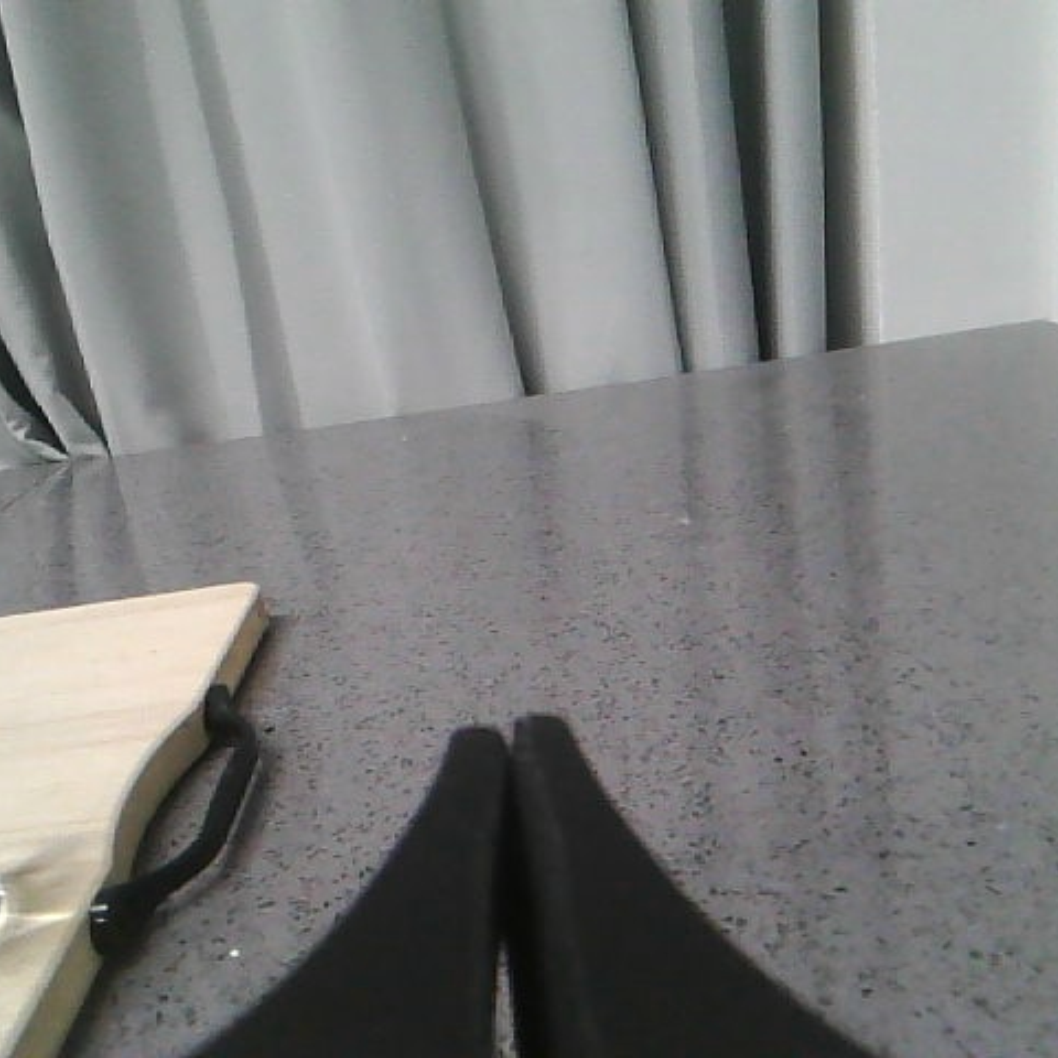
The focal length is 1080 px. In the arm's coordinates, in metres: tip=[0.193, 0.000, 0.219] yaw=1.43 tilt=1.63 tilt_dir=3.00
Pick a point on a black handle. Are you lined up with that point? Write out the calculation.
Black handle: pixel (124, 904)
Going straight down, the gripper lands: below the picture
Error right in the picture: about -0.112 m
Error up in the picture: about 0.119 m
Picture right, in the arm's axes = (cos(yaw), sin(yaw)) = (cos(1.43), sin(1.43)) = (0.140, 0.990)
Picture up, in the arm's axes = (-sin(yaw), cos(yaw)) = (-0.990, 0.140)
Move = error right * picture right + error up * picture up = -0.112 * (0.140, 0.990) + 0.119 * (-0.990, 0.140) = (-0.133, -0.094) m
Target = tip + move = (0.193, 0.000) + (-0.133, -0.094) = (0.060, -0.094) m
Distance to move = sqrt((-0.133)^2 + (-0.094)^2) = 0.163 m
Lined up (within 0.02 m)? 0.163 >= 0.02, so no
